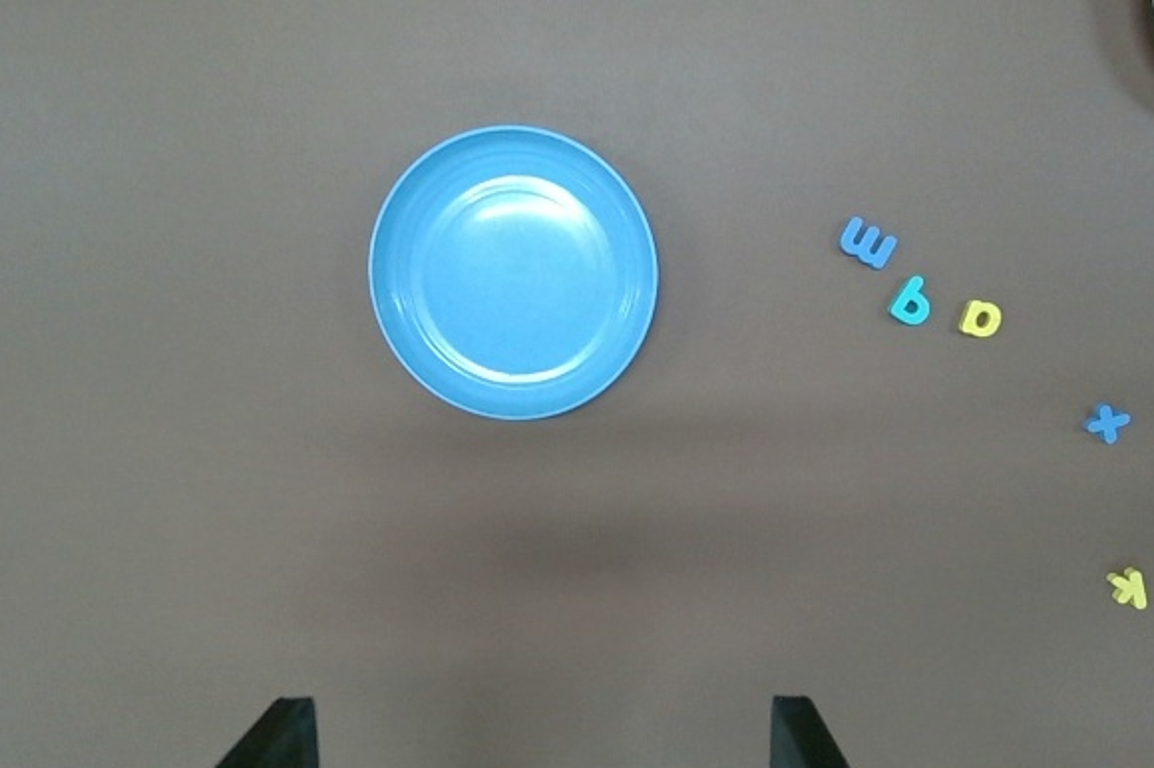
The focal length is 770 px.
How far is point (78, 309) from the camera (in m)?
0.562
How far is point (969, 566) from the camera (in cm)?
59.0
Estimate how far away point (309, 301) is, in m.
0.557
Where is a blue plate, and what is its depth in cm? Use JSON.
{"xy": [512, 269], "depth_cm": 54.3}
